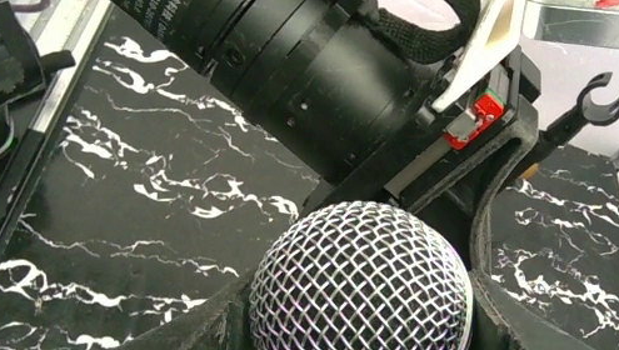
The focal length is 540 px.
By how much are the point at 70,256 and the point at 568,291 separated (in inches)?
20.87

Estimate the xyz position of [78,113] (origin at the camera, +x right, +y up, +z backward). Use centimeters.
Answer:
(-20.4, 5.4, -52.8)

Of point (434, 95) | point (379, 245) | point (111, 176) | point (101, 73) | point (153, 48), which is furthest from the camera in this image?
point (153, 48)

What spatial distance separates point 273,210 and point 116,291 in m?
0.16

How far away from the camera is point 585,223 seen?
0.69m

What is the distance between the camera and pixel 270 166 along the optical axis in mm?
567

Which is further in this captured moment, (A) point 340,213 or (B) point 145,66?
(B) point 145,66

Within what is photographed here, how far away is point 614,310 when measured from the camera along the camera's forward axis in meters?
0.62

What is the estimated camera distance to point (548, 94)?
73.7cm

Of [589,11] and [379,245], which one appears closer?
[379,245]

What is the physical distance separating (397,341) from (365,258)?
18mm

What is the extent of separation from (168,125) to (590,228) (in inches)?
21.50

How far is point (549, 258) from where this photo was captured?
631 millimetres

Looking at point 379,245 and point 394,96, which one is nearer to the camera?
point 379,245

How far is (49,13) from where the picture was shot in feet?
1.90

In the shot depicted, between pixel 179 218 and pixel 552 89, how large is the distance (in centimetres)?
53.0

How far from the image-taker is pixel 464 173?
0.17 m

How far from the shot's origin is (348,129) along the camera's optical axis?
0.18m

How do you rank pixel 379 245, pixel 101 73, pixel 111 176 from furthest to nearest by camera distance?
pixel 101 73
pixel 111 176
pixel 379 245

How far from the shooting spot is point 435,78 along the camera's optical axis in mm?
169

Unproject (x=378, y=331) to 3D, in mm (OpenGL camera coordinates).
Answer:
(13, -30, -101)

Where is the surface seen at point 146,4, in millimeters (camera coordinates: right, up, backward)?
(-49, 52, -180)

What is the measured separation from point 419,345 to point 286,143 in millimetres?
109
